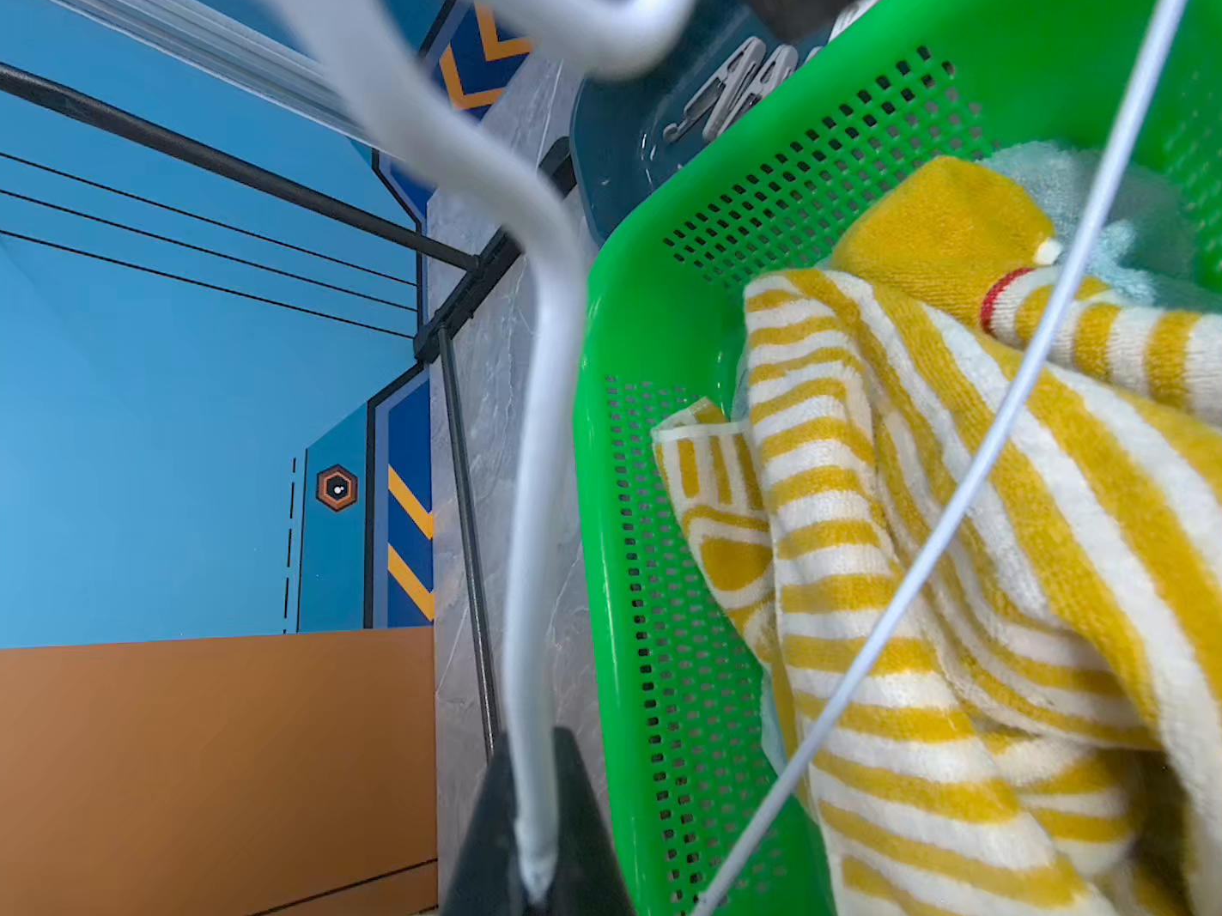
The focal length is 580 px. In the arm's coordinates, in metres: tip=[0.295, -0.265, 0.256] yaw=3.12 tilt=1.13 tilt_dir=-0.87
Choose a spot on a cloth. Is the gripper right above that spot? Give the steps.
Cloth: at (1097, 767)
Going straight down, the gripper lands at: (860, 701)
Offset right in the picture ≈ 0.037 m
Offset up in the picture ≈ -0.013 m
Picture right, in the arm's axes = (cos(yaw), sin(yaw)) = (cos(3.12), sin(3.12)) = (-1.000, 0.022)
Picture up, in the arm's axes = (-sin(yaw), cos(yaw)) = (-0.022, -1.000)
Move = offset right * picture right + offset up * picture up = 0.037 * (-1.000, 0.022) + (-0.013) * (-0.022, -1.000) = (-0.037, 0.014) m
Target = tip + move = (0.295, -0.265) + (-0.037, 0.014) = (0.258, -0.251) m
Length of the move = sqrt((-0.037)^2 + 0.014^2) = 0.040 m
Lined up (within 0.02 m)? 0.040 >= 0.02, so no
